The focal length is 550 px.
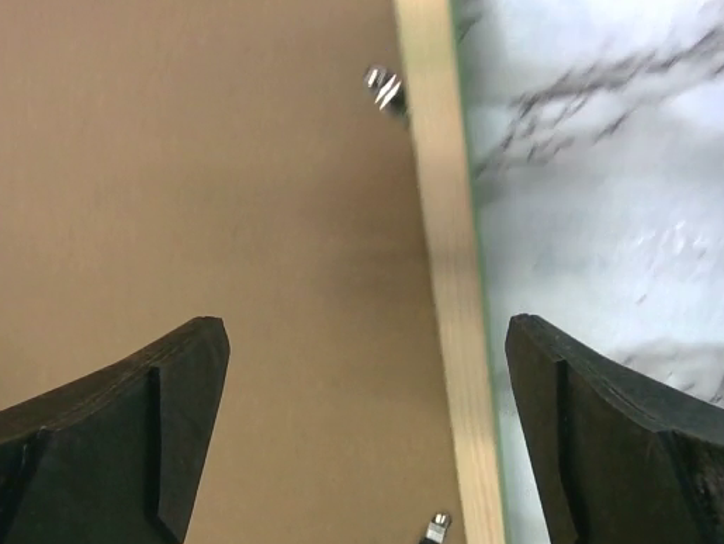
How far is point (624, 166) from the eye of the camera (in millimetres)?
170

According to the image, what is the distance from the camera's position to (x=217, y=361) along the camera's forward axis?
141 mm

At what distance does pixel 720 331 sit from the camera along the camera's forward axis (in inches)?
7.10

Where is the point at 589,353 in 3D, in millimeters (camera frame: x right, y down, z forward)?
(46, 16, 108)

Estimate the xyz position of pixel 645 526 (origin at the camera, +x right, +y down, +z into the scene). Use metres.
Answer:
(0.037, 0.033, 0.070)

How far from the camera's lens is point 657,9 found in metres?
0.152

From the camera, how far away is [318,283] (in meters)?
0.208

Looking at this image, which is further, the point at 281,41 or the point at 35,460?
the point at 281,41

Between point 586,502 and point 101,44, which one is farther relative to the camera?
point 101,44

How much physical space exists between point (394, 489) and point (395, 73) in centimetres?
16.3

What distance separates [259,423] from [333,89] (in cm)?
13.9

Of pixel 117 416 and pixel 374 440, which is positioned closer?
pixel 117 416

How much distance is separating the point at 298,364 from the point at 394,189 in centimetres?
7.9

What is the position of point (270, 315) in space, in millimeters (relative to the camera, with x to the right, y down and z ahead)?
(-35, 17, 215)

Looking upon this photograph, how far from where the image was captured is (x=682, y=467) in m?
0.061

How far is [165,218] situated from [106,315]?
2.16 inches

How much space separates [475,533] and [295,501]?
0.261 ft

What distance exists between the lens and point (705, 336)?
0.598ft

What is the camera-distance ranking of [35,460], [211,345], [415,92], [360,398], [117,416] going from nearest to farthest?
[35,460]
[117,416]
[211,345]
[415,92]
[360,398]

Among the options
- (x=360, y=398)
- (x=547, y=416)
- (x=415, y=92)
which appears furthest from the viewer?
(x=360, y=398)

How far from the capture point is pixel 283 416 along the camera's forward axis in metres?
0.230

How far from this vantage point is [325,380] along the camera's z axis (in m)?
0.219

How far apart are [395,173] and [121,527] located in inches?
5.24
